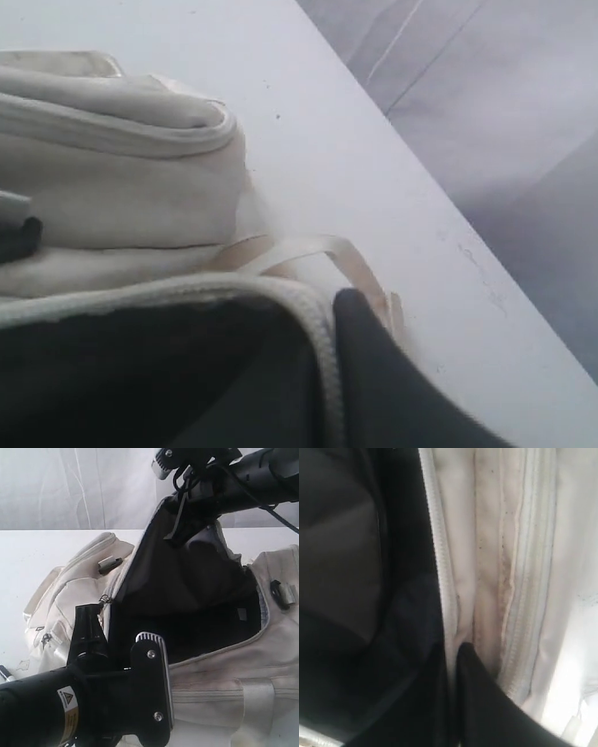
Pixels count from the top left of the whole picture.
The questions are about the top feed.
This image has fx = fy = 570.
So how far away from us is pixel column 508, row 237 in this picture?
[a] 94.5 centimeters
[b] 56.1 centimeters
[b]

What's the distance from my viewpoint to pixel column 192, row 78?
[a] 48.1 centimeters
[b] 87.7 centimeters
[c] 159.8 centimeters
[a]

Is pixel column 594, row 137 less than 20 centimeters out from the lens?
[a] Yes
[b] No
[b]

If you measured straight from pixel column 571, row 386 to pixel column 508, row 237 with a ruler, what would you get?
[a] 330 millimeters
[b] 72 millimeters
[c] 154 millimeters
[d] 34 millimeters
[c]

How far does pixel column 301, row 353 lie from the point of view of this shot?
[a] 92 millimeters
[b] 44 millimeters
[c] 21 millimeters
[a]

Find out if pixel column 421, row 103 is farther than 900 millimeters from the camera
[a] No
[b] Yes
[a]

